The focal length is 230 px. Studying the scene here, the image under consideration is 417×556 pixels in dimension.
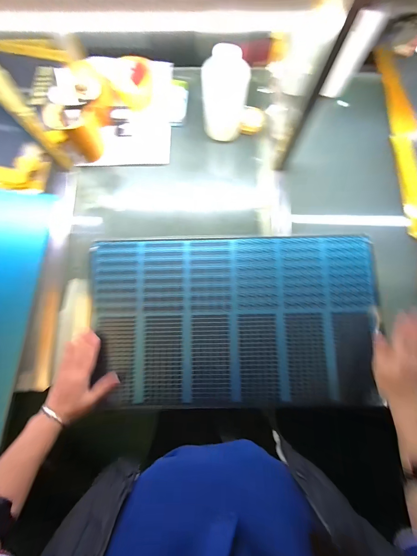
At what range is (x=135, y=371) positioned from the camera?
0.471 meters

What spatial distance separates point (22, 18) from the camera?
34.8 cm

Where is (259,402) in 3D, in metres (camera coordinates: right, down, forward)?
(0.102, 0.248, 0.458)

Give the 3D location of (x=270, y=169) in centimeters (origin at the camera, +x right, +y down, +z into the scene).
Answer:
(15.0, -26.0, 55.3)

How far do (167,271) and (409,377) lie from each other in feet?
1.612

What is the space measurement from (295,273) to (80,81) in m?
0.599

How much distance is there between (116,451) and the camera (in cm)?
70.0

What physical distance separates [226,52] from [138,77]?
0.249 m

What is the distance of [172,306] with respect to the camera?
49.6cm

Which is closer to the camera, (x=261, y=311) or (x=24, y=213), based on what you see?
(x=261, y=311)

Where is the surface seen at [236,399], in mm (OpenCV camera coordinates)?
(56, 245, 461)

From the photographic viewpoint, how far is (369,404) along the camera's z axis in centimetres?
48.1

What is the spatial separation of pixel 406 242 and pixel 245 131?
1.445 feet

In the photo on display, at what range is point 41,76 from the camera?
1.966 ft

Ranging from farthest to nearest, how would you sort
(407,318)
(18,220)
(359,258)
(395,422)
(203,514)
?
1. (18,220)
2. (359,258)
3. (407,318)
4. (395,422)
5. (203,514)

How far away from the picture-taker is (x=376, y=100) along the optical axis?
559 mm

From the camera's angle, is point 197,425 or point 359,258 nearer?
point 359,258

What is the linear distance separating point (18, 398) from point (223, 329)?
44.7cm

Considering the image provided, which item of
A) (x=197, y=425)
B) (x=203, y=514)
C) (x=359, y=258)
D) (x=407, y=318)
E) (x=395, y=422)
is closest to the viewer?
(x=203, y=514)

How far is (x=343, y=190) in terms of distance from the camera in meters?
0.600

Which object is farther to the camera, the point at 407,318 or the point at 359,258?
the point at 359,258

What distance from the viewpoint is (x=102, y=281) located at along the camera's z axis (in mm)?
511

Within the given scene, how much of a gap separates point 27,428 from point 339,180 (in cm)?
84.2
